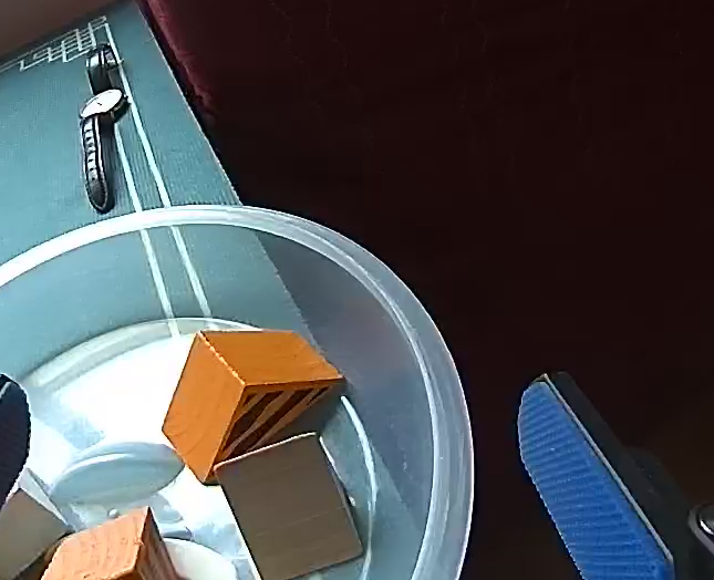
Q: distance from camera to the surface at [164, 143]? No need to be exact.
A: 36 centimeters
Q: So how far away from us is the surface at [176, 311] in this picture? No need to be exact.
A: 26 centimeters
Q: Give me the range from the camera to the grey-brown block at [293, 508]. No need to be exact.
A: 18 centimeters
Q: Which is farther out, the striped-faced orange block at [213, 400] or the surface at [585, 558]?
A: The striped-faced orange block at [213, 400]
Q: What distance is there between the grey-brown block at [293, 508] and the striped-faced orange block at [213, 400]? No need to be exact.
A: 4 centimeters
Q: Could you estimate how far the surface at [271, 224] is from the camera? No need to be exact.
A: 24 centimeters
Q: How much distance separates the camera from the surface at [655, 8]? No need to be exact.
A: 48 centimeters
